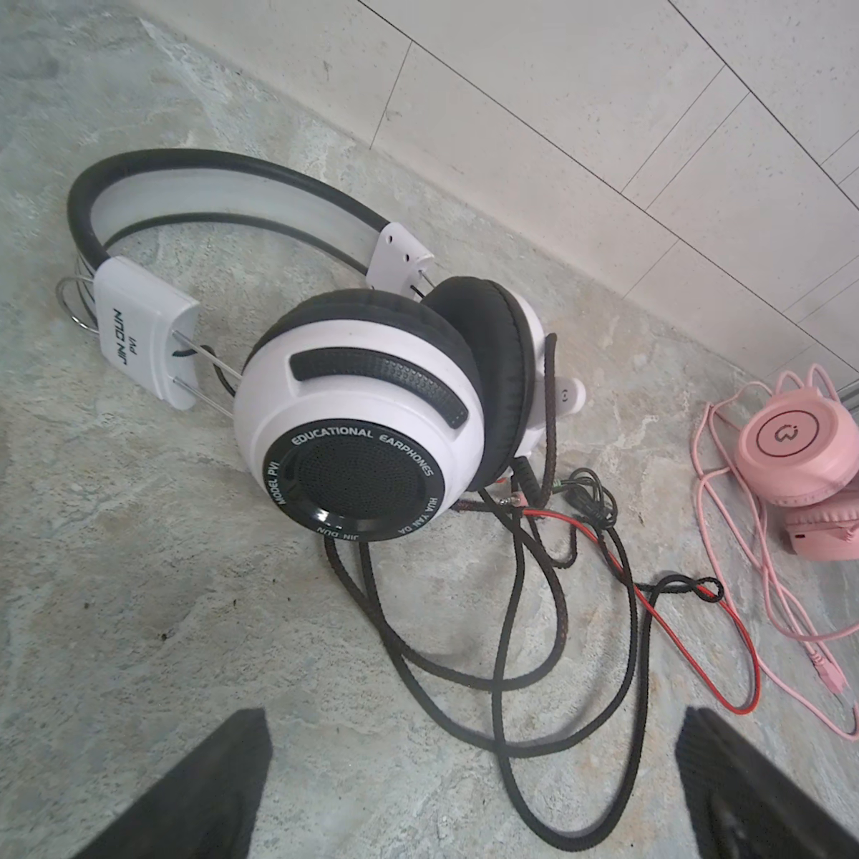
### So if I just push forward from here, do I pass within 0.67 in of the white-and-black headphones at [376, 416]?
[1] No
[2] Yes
[1]

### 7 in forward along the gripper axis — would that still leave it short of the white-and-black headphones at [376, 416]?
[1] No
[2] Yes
[1]

